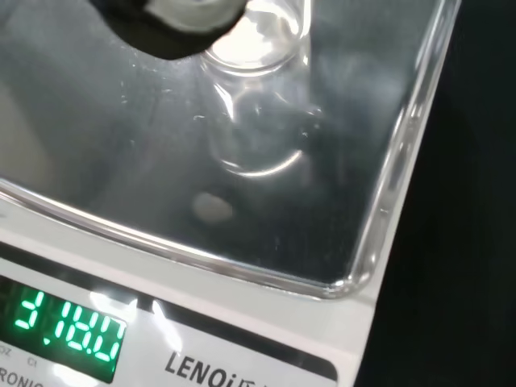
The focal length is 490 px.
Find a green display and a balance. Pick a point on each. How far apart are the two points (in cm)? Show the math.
Green display: pixel (68, 334), depth ≈ 18.6 cm
Balance: pixel (137, 241), depth ≈ 16.5 cm
Difference across the image ≈ 4.8 cm
Depth difference = 18.6 − 16.5 = 2.1 cm
Total distance = √(difference across the image² + depth difference²) = √(4.8² + 2.1²) = 5.2 cm
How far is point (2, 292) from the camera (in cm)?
19.0
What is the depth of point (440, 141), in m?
0.254
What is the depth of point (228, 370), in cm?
17.3
